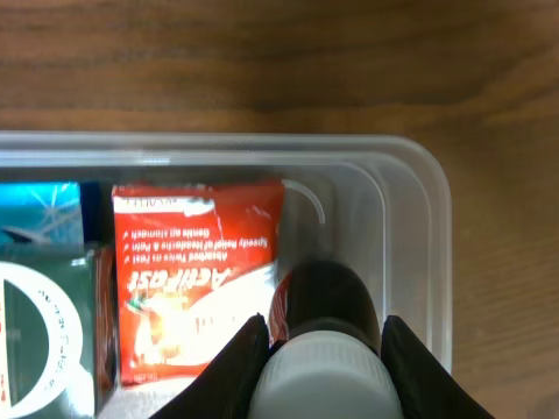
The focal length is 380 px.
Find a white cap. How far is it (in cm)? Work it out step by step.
Pixel: (325, 380)
Edge pixels: (261, 374), (388, 374)
Span in pixels = 388 - 261 = 127 px
Real span ≈ 2.5 cm
Distance from the camera = focal length · real span / span in pixels = 380 · 2.5 / 127 = 7.5 cm
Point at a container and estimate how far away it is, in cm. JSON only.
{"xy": [367, 210], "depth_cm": 20.7}
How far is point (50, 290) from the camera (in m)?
0.135
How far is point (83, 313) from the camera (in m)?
0.139
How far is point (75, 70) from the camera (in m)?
0.178
